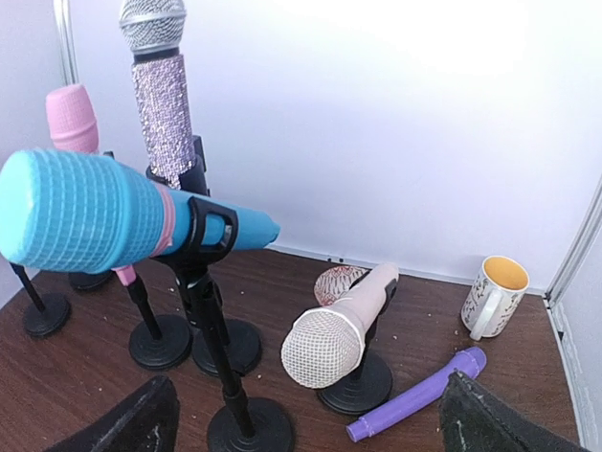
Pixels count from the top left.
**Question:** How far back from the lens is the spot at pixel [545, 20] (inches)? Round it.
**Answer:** That's 13 inches.

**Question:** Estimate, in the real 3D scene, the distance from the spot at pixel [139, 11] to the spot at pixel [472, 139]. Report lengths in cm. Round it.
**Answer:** approx 51 centimetres

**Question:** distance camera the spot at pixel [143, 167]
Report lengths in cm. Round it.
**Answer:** Roughly 72 centimetres.

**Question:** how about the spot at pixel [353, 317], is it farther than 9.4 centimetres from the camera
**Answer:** yes

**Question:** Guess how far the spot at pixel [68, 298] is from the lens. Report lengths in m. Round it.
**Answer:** It's 0.53 metres away.

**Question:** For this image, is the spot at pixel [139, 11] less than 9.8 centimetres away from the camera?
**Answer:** no

